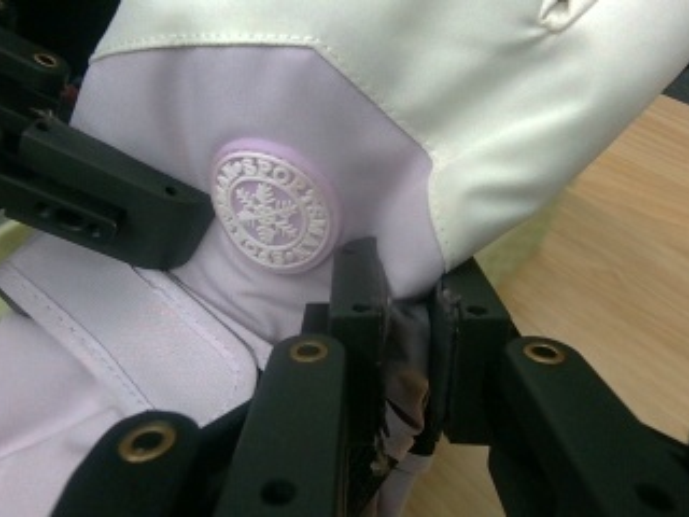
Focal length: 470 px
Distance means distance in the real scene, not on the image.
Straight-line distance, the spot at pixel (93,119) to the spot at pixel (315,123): 5 centimeters.
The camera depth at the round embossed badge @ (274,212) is 9 centimeters.
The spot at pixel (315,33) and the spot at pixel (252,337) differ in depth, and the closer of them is the spot at pixel (315,33).
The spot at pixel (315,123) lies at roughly 8 centimeters from the camera.
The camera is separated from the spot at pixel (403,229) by 8 centimeters.
